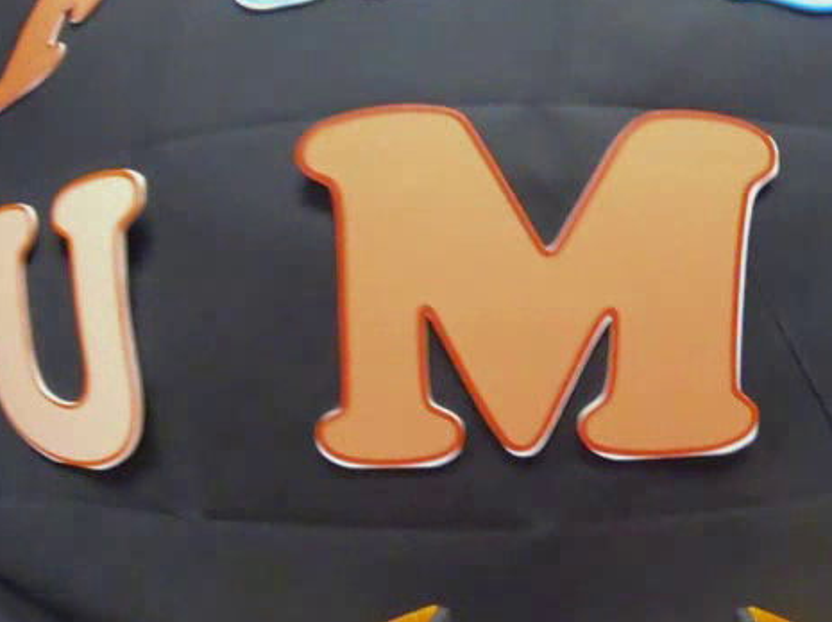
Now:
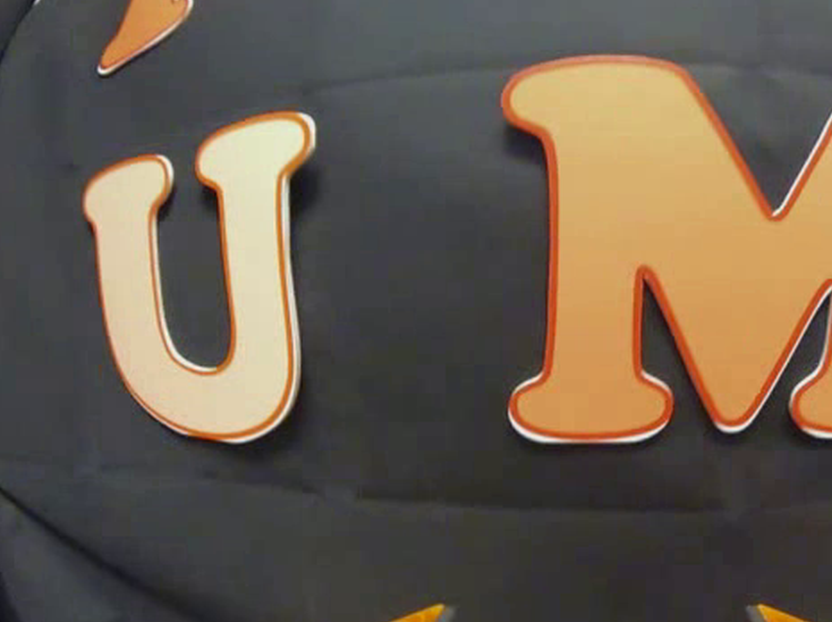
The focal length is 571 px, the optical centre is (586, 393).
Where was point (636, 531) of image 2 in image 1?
[450, 545]
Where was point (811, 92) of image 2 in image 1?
[593, 124]
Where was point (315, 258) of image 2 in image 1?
[152, 302]
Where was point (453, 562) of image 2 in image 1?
[299, 577]
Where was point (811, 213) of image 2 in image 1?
[586, 246]
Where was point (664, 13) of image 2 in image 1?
[462, 53]
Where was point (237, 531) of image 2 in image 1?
[113, 551]
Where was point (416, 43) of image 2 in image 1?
[232, 95]
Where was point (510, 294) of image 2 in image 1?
[312, 335]
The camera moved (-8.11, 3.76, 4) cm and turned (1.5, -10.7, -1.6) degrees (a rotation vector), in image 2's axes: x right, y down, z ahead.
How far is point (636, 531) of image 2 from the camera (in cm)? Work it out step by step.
Same point in image 1: (450, 545)
Lens distortion: too large to triangulate
Depth by eye ≈ 49.3 cm
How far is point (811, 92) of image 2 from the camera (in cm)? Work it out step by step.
Same point in image 1: (593, 124)
Lens distortion: too large to triangulate
Depth by eye ≈ 35.0 cm
